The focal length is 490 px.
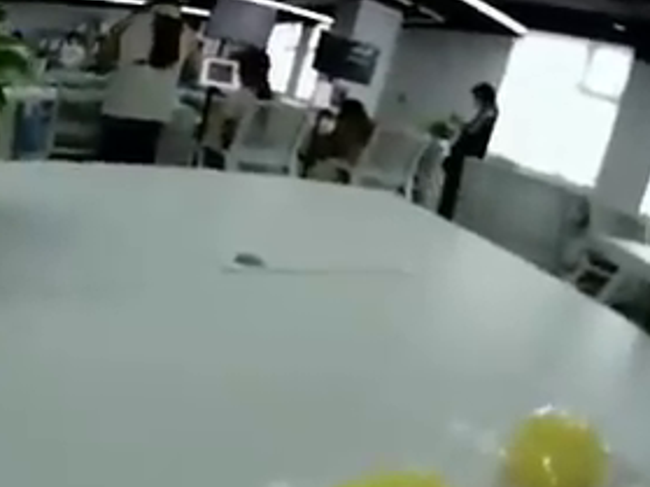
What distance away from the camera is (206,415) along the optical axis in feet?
1.062

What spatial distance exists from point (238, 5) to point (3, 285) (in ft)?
10.472

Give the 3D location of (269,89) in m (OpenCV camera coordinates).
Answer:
(-0.345, -0.945, 2.910)

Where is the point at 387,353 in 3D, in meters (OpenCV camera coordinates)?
(0.063, 0.109, 0.482)

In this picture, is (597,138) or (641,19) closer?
(641,19)

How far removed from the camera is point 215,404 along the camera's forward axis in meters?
0.341

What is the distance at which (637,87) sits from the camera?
13.771ft

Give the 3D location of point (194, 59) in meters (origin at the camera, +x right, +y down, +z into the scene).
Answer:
(-0.766, -1.097, 2.697)

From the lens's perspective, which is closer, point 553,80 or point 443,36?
point 553,80

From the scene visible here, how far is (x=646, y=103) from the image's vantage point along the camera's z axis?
4118 millimetres

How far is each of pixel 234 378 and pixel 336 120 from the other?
11.008 feet

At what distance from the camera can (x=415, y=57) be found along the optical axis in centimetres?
644.7

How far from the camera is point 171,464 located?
0.270 meters

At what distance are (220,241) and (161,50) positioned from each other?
86.38 inches

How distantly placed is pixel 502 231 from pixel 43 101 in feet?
9.064

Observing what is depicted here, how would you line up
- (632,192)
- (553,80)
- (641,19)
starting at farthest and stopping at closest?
1. (553,80)
2. (632,192)
3. (641,19)

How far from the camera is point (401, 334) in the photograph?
20.79 inches

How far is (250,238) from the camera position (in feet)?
2.367

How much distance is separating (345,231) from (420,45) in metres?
6.274

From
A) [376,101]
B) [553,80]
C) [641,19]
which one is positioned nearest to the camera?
[641,19]

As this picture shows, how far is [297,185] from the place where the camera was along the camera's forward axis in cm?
119.0

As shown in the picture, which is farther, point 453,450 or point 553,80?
point 553,80

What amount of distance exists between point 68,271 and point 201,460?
30.4 cm
